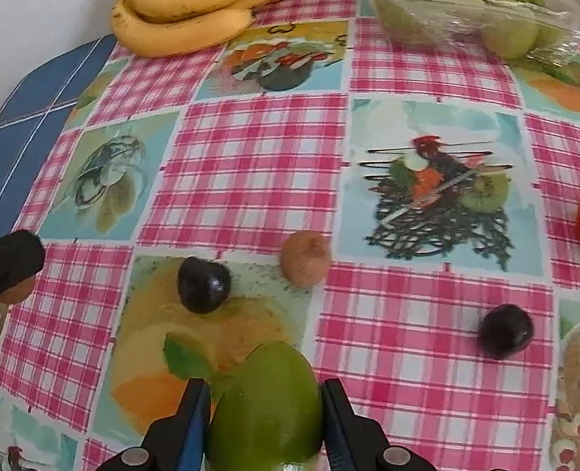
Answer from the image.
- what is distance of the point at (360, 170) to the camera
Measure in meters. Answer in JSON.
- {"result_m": 0.21}
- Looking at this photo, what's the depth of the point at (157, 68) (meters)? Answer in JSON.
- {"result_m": 0.33}
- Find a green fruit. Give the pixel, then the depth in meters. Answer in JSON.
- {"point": [266, 431], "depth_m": 0.08}
